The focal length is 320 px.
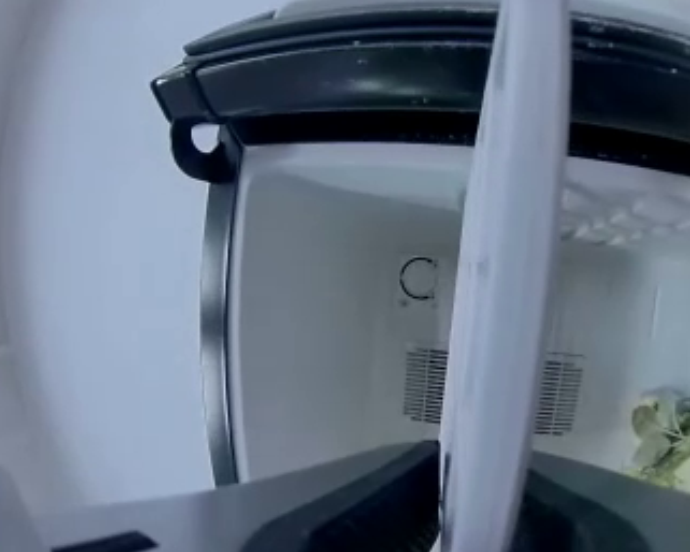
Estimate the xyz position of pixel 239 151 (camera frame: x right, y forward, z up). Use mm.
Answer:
(-58, 174, 65)

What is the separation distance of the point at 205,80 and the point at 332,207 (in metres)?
0.12

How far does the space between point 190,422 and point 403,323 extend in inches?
25.27

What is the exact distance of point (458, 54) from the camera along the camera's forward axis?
88 millimetres

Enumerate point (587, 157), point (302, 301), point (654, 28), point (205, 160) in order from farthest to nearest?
point (302, 301) > point (205, 160) > point (587, 157) > point (654, 28)

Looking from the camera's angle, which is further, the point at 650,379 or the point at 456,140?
the point at 650,379

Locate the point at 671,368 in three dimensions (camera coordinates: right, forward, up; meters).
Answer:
(0.340, 0.223, -0.101)

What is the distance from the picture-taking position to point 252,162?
0.564ft

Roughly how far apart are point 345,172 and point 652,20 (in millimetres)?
148

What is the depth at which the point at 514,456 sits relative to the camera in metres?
0.05

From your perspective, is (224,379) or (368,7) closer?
(368,7)

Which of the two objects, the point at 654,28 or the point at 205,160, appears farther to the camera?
the point at 205,160

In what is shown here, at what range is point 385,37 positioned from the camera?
9.7cm

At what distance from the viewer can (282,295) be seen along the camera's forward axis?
203mm

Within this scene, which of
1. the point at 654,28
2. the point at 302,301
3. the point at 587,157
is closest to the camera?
the point at 654,28

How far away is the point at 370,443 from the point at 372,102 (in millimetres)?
361

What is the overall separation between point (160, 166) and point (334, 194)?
2.483ft

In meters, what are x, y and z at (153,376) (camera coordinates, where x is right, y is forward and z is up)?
(-0.481, 0.782, -0.237)

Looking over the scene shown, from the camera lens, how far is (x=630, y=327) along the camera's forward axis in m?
0.25

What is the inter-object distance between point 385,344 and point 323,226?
0.18 meters

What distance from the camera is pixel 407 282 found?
1.137ft

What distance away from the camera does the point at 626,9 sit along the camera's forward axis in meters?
0.07

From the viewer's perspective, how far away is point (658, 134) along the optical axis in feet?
0.25
